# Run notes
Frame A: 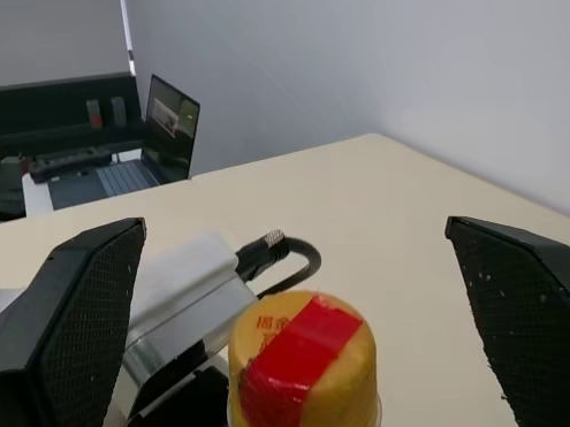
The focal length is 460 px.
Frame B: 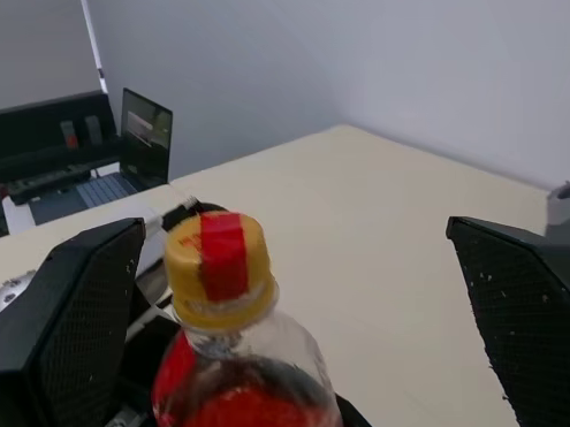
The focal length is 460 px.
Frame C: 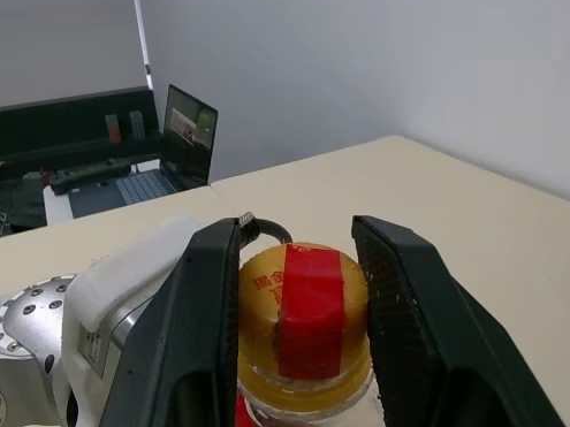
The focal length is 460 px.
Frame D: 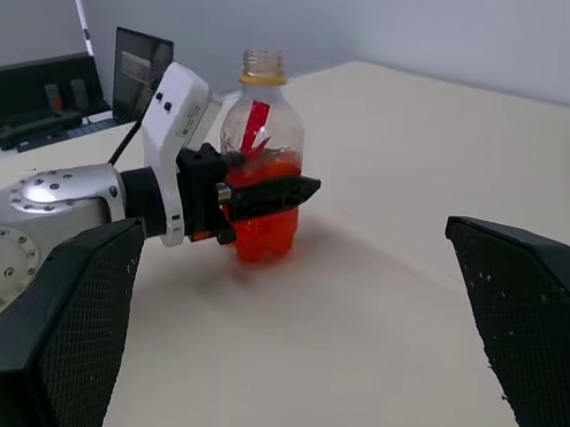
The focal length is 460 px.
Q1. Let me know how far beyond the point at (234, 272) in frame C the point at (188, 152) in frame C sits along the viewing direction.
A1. 81.6 cm

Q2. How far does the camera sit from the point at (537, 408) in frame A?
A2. 7.9 cm

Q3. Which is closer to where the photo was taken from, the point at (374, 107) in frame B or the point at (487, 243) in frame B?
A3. The point at (487, 243) in frame B

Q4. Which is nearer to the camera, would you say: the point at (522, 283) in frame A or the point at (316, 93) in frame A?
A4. The point at (522, 283) in frame A

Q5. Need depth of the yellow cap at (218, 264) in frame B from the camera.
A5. 10.2 cm

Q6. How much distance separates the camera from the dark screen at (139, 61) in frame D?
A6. 83.3 cm

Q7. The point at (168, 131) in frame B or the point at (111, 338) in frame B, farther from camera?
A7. The point at (168, 131) in frame B

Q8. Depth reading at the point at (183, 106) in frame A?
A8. 85.0 cm

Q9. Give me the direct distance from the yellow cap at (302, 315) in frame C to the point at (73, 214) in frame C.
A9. 86.4 cm

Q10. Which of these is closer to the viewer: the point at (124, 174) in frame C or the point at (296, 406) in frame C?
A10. The point at (296, 406) in frame C

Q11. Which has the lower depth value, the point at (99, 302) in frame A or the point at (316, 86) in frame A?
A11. The point at (99, 302) in frame A

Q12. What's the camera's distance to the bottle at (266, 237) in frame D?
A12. 34.7 cm

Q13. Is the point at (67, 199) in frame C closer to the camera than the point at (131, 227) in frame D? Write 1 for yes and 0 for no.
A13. 0

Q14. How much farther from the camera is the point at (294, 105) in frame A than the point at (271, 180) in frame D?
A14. 67.2 cm

